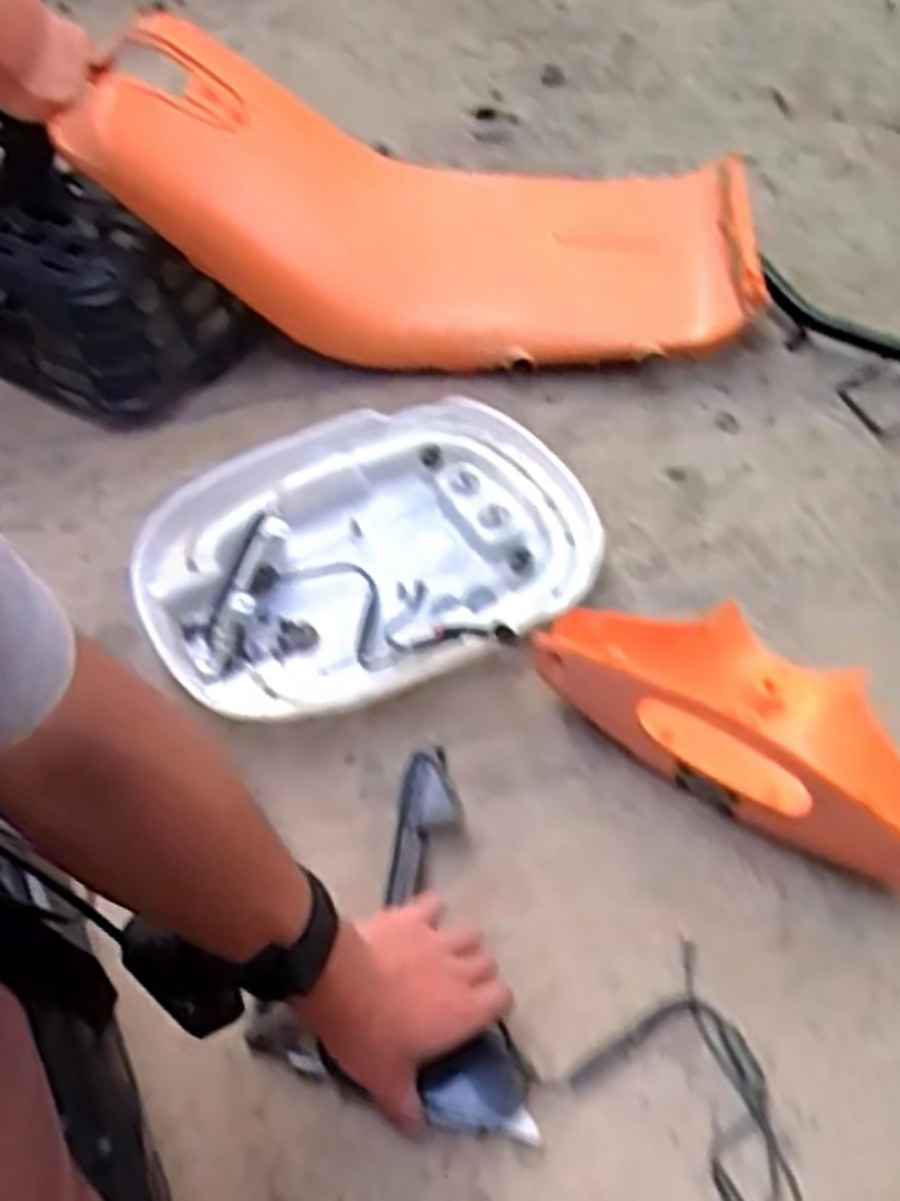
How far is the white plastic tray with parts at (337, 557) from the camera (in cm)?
83.9
